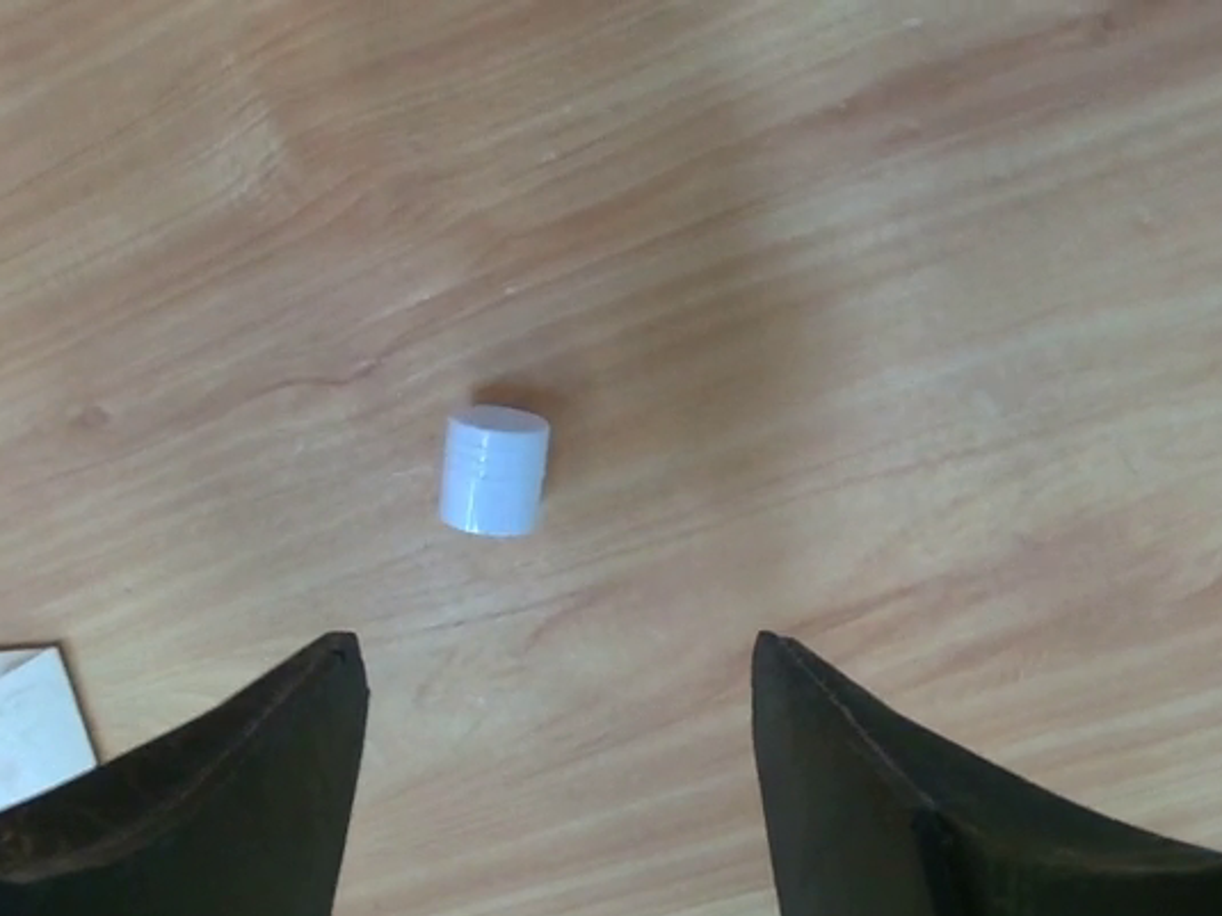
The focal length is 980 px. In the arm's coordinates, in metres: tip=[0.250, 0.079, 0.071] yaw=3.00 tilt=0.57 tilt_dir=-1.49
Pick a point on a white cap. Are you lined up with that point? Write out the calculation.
White cap: at (496, 435)
Going straight down, the gripper lands at: (572, 539)
Gap right in the image ≈ -0.012 m
Gap up in the image ≈ 0.026 m
Image right, in the arm's axes = (cos(yaw), sin(yaw)) = (cos(3.00), sin(3.00)) = (-0.990, 0.141)
Image up, in the arm's axes = (-sin(yaw), cos(yaw)) = (-0.141, -0.990)
Move = gap right · image right + gap up · image up = -0.012 · (-0.990, 0.141) + 0.026 · (-0.141, -0.990) = (0.008, -0.027) m
Target = tip + move = (0.250, 0.079) + (0.008, -0.027) = (0.258, 0.052) m
Length of the move = √(0.008² + (-0.027)²) = 0.028 m
Lined up (within 0.02 m)? 0.028 ≥ 0.02, so no
